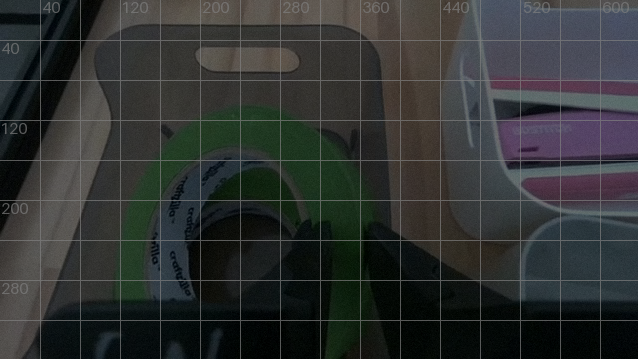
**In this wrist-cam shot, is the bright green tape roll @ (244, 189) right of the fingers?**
No.

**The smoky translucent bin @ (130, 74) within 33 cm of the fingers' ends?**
Yes.

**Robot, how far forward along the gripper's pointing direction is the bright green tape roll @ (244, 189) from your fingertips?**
4.9 cm.

